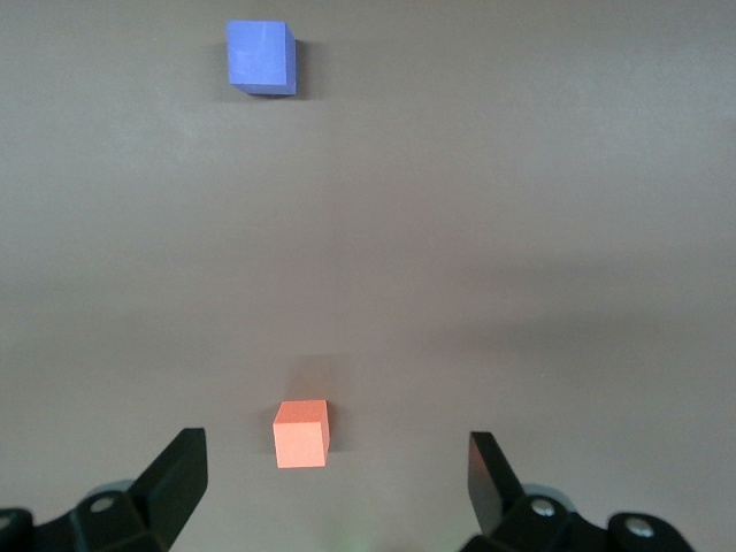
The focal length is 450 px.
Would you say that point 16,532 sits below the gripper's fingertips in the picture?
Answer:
yes
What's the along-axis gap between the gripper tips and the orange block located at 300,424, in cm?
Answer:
37.1 centimetres
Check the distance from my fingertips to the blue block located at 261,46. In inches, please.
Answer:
16.8 inches
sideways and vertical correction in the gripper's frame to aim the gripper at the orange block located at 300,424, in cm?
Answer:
left 7.3 centimetres; down 16.7 centimetres
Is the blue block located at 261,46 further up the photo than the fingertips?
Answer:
yes
